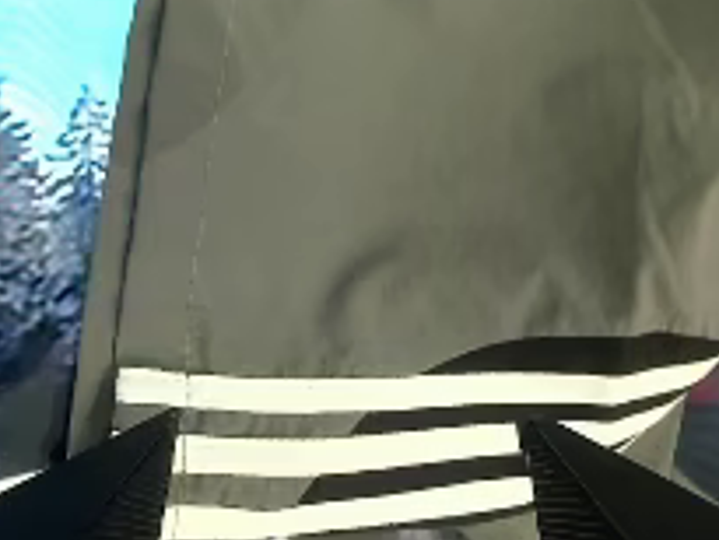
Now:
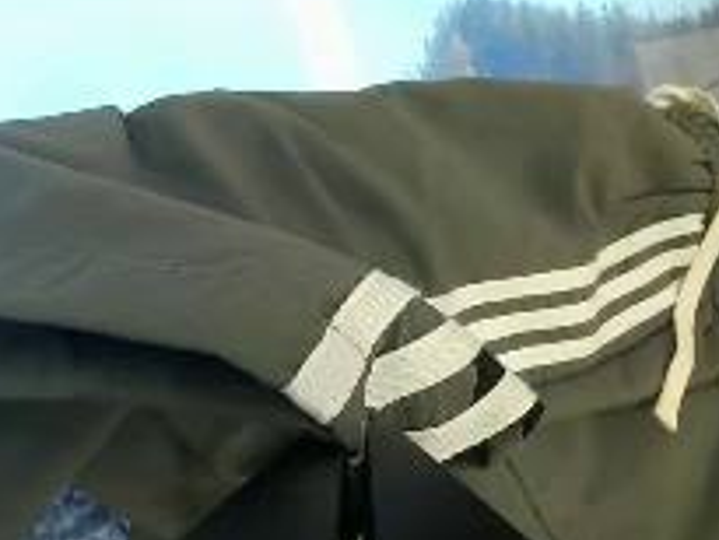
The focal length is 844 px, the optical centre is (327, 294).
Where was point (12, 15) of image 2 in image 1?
out of view
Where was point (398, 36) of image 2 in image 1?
out of view
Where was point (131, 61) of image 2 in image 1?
out of view
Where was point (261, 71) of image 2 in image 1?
out of view
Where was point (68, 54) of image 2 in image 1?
out of view
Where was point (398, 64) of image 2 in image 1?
out of view
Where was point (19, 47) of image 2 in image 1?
out of view
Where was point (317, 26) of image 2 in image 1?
out of view
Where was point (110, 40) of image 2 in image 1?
out of view
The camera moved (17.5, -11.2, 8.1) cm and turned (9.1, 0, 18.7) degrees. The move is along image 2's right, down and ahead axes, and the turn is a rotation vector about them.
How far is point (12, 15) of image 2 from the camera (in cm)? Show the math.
In image 1: out of view, so can't triangulate
Estimated depth: about 29.4 cm
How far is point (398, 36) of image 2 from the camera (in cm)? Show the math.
In image 1: out of view, so can't triangulate
Estimated depth: about 39.7 cm
